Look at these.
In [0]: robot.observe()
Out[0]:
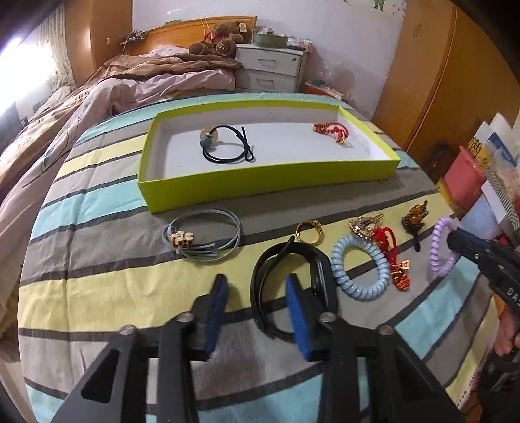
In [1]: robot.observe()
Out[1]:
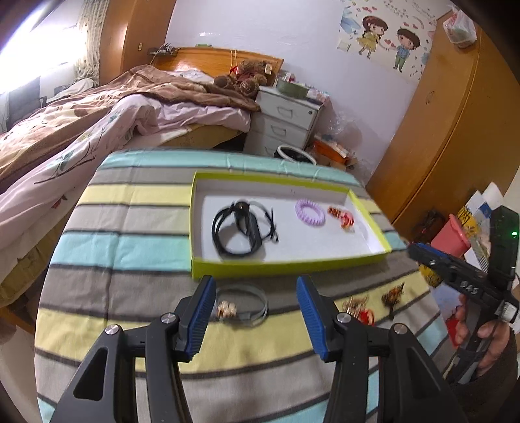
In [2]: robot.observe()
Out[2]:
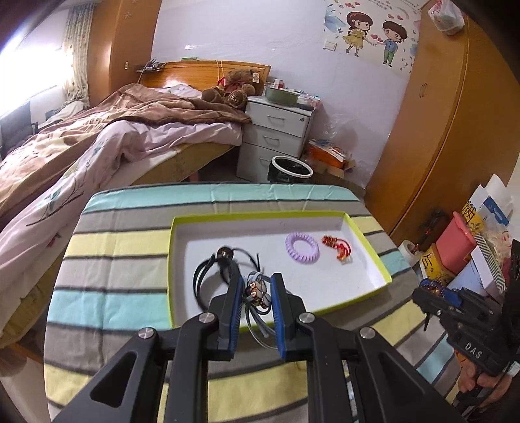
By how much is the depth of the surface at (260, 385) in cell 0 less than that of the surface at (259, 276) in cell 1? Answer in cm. 12.0
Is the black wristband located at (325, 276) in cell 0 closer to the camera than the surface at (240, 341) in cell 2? yes
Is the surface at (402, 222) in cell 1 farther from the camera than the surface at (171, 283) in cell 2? yes
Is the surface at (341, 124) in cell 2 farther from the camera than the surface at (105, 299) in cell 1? yes
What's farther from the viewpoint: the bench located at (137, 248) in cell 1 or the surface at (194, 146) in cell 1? surface at (194, 146) in cell 1
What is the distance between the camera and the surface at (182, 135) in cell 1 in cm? 73.5
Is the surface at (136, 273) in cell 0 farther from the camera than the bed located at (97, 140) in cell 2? no
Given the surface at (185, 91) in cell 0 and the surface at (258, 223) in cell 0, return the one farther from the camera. surface at (185, 91) in cell 0
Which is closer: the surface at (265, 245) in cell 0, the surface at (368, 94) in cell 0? surface at (265, 245) in cell 0
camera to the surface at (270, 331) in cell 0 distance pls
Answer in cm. 10.6
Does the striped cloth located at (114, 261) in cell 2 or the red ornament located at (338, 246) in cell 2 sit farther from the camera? red ornament
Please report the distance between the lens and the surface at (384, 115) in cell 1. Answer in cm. 115.9
